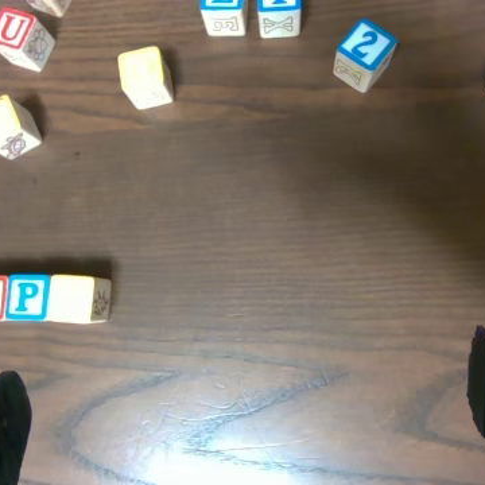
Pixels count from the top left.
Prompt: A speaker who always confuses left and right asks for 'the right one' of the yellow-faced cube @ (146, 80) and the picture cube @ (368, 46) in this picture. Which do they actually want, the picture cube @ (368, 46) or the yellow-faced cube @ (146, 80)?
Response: The yellow-faced cube

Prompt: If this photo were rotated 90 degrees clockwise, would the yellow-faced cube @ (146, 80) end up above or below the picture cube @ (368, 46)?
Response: Above

